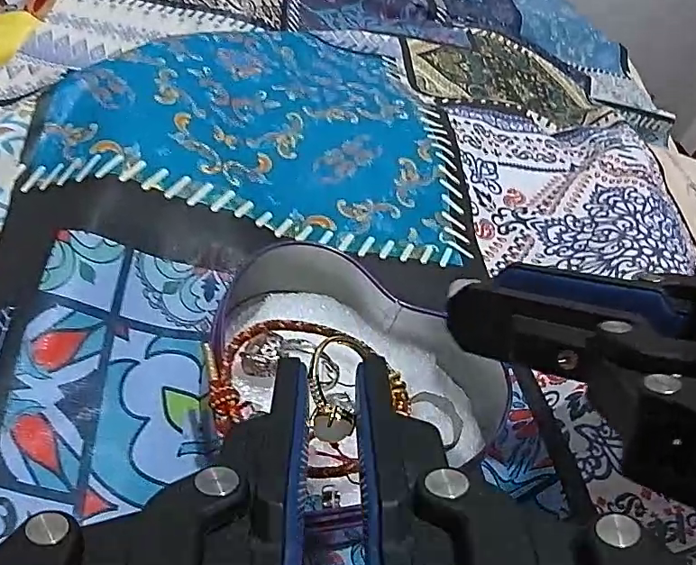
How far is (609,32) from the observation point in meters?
1.627

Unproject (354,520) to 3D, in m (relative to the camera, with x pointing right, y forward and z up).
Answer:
(0.002, 0.160, -0.073)

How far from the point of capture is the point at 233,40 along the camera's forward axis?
32.7cm

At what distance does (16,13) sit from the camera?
0.390 m

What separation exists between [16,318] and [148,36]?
0.366 meters

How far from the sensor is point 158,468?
6.24 inches

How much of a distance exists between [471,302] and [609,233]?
0.168 metres

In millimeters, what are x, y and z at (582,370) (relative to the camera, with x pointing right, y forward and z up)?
(50, 110, -19)

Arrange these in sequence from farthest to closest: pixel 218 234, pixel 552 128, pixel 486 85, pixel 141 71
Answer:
pixel 486 85, pixel 552 128, pixel 141 71, pixel 218 234

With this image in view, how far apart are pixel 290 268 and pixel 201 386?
0.051m

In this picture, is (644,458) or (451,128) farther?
(451,128)

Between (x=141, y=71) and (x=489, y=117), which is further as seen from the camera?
(x=489, y=117)

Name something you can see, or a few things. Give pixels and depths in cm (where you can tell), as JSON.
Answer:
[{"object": "red thread bracelet", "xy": [225, 401]}, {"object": "small gold earring", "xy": [334, 423]}, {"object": "round box", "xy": [307, 258], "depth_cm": 19.4}]

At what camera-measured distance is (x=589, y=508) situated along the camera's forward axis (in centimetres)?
15.2

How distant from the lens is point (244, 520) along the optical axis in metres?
0.077

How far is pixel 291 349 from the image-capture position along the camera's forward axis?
17.5 centimetres

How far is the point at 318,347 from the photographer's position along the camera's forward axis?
0.178 meters

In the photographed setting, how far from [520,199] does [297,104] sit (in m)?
0.142
